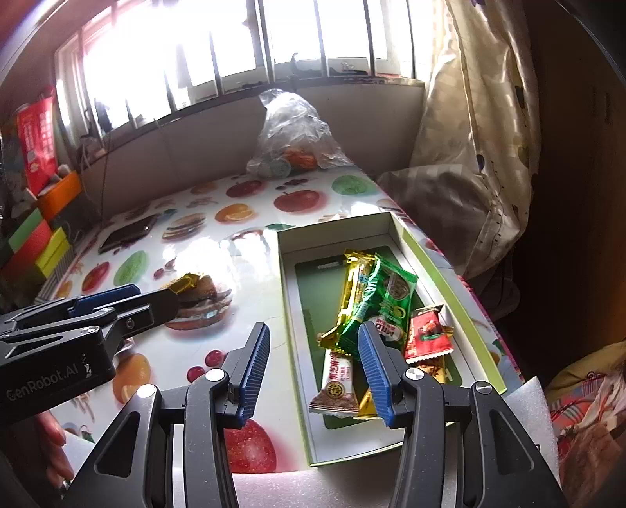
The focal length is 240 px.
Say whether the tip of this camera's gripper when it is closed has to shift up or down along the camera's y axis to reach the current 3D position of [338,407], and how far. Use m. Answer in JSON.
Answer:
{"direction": "down", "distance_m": 0.064}

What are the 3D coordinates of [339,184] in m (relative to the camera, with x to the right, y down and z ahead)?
(0.053, -0.158, 0.448)

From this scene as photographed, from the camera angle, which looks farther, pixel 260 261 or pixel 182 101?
pixel 182 101

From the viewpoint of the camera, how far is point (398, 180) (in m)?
0.610

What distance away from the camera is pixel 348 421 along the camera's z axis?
155 mm

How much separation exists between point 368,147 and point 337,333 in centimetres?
61.4

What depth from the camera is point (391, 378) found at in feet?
0.244

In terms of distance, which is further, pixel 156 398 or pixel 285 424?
pixel 285 424

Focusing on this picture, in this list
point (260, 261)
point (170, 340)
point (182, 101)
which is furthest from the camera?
point (182, 101)

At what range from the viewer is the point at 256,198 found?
44.9cm

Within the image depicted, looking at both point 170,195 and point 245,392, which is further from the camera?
point 170,195

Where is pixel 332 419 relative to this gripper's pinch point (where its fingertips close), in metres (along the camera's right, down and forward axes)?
(0.015, 0.081, 0.028)

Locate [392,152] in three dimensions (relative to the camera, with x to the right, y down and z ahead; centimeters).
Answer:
(24.3, -34.2, 64.3)

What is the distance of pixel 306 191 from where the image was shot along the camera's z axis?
1.463 ft

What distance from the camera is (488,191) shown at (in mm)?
452

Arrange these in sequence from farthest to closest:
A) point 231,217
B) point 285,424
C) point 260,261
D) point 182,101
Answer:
point 182,101, point 231,217, point 260,261, point 285,424

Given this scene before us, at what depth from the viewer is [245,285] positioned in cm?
27.8

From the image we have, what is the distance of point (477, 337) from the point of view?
0.153 metres

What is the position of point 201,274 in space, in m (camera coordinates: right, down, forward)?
(-0.149, 0.012, 0.302)

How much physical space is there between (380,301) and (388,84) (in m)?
0.652

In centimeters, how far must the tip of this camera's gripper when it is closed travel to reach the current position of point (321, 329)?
9.4

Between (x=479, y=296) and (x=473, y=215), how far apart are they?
0.765 feet

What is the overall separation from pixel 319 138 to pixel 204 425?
0.476 metres

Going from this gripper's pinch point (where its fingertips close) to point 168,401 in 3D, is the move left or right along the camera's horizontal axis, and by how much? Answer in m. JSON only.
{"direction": "left", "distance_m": 0.052}

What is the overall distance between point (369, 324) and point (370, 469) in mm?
116

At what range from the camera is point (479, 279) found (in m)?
0.525

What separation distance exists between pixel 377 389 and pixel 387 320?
110 millimetres
